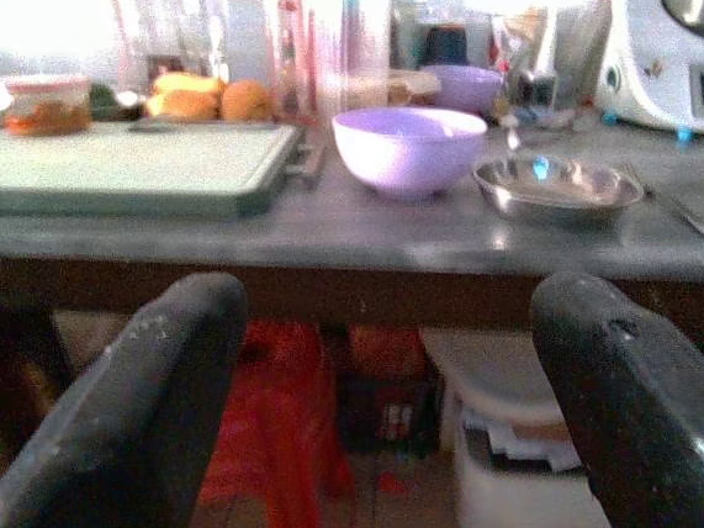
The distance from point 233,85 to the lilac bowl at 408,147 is 41.9 centimetres.
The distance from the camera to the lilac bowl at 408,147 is 39.5 centimetres.
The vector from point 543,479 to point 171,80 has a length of 83.1 centimetres.
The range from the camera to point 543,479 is 78.1 centimetres.
